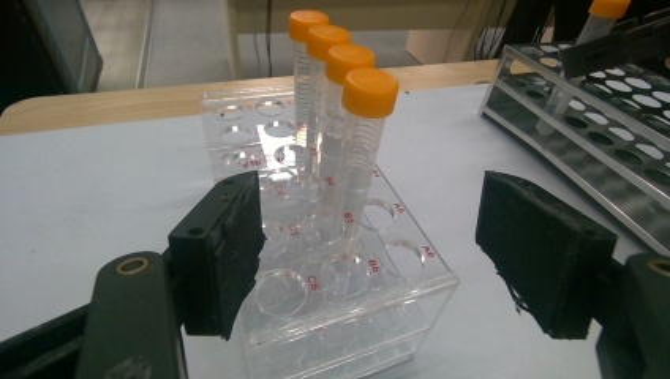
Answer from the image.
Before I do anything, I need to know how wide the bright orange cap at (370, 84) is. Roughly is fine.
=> Around 2cm across.
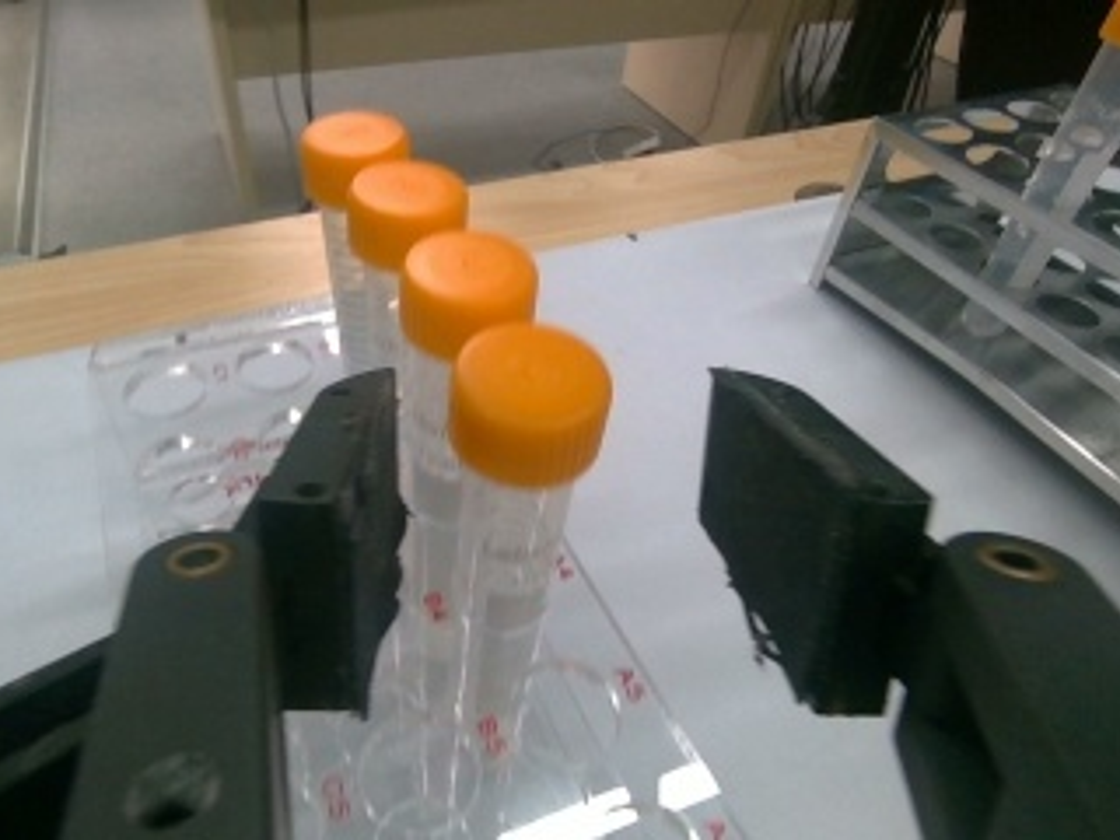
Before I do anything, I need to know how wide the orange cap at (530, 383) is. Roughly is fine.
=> Around 2cm across.
